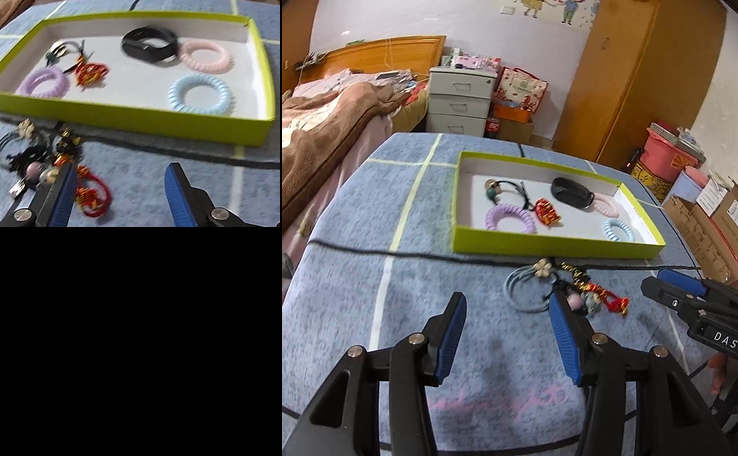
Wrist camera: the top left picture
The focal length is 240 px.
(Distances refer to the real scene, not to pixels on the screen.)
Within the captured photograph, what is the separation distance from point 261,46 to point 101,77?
0.161 meters

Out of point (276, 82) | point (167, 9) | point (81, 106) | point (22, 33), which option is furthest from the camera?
point (22, 33)

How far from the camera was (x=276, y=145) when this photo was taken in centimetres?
16.3

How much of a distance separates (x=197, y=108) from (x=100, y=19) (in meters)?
0.174

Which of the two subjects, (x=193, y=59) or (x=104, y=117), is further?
(x=193, y=59)

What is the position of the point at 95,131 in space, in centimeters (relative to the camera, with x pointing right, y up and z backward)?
(-3.7, -1.5, -19.4)

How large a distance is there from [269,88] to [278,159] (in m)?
0.054

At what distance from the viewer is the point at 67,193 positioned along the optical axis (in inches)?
3.80

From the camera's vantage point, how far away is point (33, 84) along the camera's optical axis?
0.244 meters

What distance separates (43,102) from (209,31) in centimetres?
19.7

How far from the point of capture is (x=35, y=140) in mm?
194

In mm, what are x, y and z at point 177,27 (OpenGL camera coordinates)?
(46, 101, -265)

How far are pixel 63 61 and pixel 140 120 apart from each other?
15.1cm

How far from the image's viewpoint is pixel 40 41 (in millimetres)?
301

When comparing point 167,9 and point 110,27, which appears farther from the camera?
point 167,9

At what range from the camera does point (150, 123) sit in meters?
0.174

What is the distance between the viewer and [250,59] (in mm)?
228

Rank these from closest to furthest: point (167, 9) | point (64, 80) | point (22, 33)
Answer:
point (64, 80), point (167, 9), point (22, 33)

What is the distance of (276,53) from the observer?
0.769 ft

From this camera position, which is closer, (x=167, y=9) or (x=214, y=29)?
(x=214, y=29)

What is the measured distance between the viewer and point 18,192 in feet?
0.532

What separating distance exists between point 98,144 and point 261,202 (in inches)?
5.14

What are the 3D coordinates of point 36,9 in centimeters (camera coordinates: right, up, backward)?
(-20.8, 21.5, -41.9)
